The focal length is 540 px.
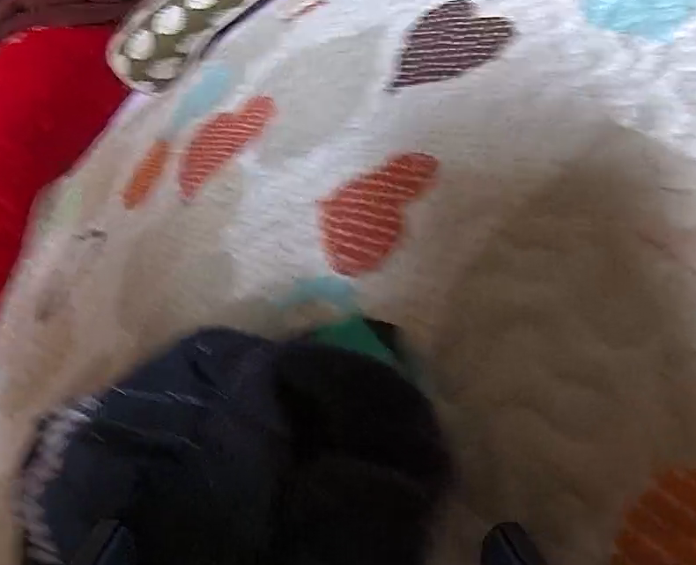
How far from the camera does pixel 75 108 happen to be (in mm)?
721

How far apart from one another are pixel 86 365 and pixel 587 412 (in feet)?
0.950

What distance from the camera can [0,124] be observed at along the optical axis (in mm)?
617

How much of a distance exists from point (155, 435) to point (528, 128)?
15.7 cm

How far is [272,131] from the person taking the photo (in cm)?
31.5

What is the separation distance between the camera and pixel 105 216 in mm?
467

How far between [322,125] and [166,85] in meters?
0.450

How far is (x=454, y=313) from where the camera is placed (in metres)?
0.154

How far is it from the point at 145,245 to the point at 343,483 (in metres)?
0.282

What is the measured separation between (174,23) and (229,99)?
10.04 inches

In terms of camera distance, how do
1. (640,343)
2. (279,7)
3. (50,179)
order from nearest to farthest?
(640,343) < (279,7) < (50,179)

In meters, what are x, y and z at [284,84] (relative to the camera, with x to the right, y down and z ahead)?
(-0.040, -0.135, 0.347)

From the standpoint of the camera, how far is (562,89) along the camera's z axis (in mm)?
180

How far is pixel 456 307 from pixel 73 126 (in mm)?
753

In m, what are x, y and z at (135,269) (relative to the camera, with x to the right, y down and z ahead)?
(-0.138, -0.012, 0.335)

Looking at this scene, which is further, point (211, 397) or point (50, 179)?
point (50, 179)

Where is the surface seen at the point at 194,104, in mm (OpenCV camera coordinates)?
(-132, -164, 454)

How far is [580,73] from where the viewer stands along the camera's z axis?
17.9 cm

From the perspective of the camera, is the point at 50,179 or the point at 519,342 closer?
the point at 519,342

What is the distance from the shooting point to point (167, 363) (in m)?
0.142

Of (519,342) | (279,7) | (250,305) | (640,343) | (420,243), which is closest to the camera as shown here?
(640,343)

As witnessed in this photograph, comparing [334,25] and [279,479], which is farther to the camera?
[334,25]

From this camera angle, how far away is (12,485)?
0.973 ft
